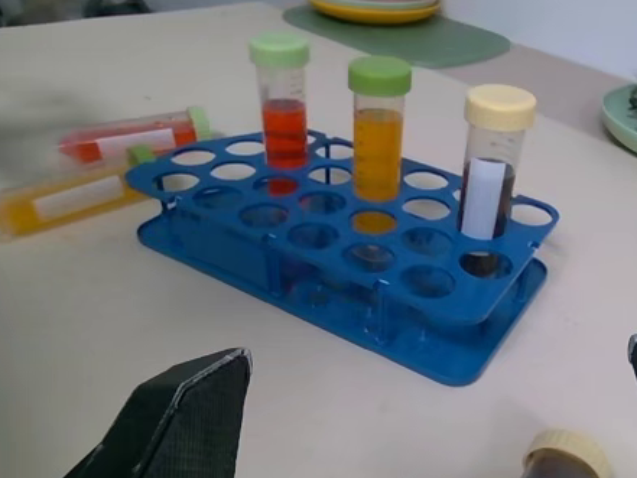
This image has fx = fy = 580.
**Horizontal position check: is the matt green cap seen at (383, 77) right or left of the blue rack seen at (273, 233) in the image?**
right

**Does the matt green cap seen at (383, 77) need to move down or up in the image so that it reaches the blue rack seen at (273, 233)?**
down

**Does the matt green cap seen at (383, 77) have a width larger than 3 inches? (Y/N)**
N

